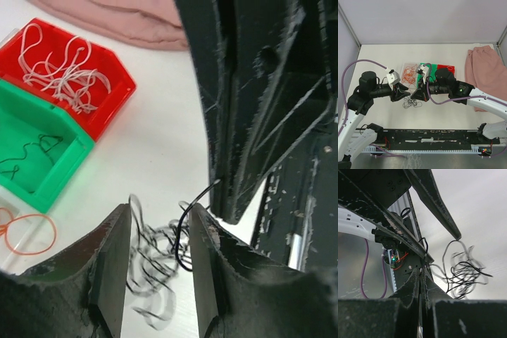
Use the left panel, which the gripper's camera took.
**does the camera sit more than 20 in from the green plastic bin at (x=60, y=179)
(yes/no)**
No

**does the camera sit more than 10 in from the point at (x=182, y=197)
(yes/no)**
Yes

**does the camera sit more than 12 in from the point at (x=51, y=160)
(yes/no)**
Yes

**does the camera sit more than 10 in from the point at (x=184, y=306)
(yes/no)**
Yes

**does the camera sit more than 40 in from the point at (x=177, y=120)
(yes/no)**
No

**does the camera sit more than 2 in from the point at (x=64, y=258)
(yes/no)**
Yes

